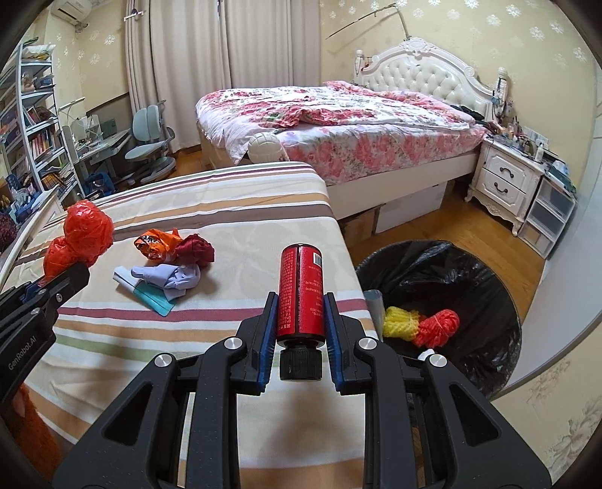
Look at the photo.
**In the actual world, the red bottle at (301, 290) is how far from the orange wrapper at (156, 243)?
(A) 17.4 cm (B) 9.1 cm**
A

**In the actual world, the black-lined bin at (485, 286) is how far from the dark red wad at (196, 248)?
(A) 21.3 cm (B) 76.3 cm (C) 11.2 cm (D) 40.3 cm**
D

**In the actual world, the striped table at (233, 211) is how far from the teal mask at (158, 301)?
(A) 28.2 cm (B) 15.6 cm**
B

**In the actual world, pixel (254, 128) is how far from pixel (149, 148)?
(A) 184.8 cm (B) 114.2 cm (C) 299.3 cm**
A

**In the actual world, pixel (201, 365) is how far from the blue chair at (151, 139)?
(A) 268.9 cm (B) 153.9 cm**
A

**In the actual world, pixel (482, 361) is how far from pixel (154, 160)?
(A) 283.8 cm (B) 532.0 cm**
A

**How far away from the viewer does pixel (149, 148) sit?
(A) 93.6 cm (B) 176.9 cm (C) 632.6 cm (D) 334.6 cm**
B

